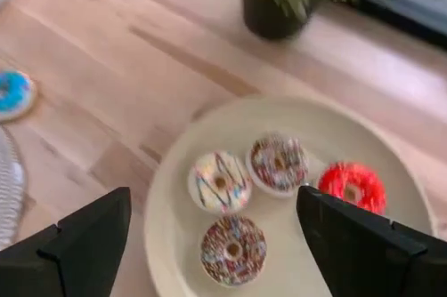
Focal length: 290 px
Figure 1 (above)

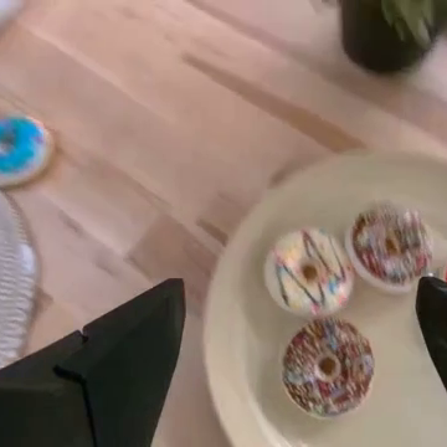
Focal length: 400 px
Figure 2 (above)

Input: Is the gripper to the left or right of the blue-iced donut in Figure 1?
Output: right
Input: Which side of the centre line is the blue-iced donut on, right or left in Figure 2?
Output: left
